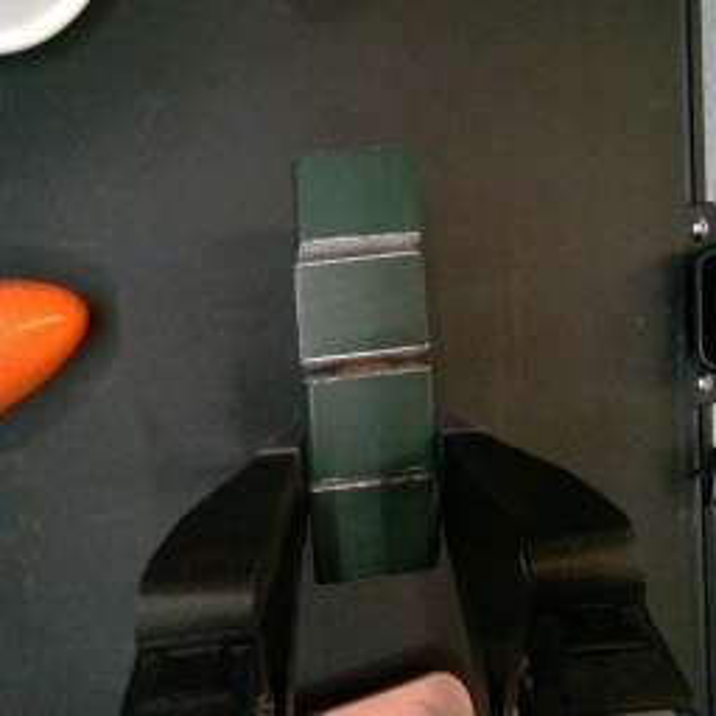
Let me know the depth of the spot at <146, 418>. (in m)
0.182

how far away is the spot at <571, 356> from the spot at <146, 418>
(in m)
0.199

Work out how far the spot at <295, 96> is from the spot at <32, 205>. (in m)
0.108

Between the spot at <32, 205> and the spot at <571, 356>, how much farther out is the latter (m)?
0.049

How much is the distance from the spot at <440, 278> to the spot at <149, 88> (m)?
0.135

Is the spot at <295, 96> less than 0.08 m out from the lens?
Nope.

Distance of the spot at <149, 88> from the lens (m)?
0.174

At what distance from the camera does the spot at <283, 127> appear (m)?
0.184

